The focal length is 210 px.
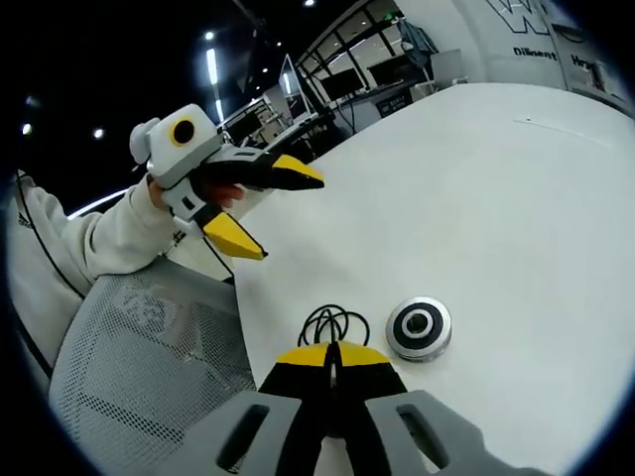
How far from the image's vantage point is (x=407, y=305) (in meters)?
0.124

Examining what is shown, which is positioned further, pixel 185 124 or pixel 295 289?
pixel 295 289

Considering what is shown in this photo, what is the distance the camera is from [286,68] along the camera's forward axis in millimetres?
549

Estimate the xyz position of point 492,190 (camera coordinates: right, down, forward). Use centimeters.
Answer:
(17.6, -5.6, 16.5)

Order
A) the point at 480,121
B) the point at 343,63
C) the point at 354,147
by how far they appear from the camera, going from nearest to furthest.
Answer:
the point at 480,121 < the point at 354,147 < the point at 343,63

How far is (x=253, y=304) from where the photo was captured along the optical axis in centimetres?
24.0

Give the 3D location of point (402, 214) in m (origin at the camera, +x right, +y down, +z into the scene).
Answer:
(0.084, -0.032, 0.218)

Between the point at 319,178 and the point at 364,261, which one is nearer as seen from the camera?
the point at 319,178

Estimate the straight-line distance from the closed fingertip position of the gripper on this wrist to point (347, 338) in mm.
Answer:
28

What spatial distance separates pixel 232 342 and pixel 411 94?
7.679 feet

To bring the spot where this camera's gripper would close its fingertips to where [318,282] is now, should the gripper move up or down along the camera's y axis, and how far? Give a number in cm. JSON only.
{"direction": "up", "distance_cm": 2.3}

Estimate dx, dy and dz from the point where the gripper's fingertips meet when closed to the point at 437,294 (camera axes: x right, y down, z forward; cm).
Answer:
(7.7, -2.5, 1.0)

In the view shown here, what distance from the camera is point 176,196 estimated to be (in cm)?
15.4

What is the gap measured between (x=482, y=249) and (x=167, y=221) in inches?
13.39

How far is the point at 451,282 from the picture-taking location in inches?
5.28

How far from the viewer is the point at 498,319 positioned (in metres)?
0.094

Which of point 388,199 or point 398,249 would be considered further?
point 388,199

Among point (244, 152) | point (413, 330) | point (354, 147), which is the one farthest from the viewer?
point (354, 147)

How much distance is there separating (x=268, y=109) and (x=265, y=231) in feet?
16.279

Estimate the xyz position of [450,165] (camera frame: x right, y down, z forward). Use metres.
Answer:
(0.170, -0.107, 0.235)

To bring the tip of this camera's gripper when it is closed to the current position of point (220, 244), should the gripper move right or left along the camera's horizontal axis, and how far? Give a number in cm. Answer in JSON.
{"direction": "left", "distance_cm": 7.7}

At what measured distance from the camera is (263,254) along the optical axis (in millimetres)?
131

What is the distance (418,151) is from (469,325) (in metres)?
0.300

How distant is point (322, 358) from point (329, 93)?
259.6 cm

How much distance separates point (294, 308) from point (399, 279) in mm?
106

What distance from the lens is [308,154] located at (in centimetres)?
301.3

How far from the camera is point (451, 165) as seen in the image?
0.233 metres
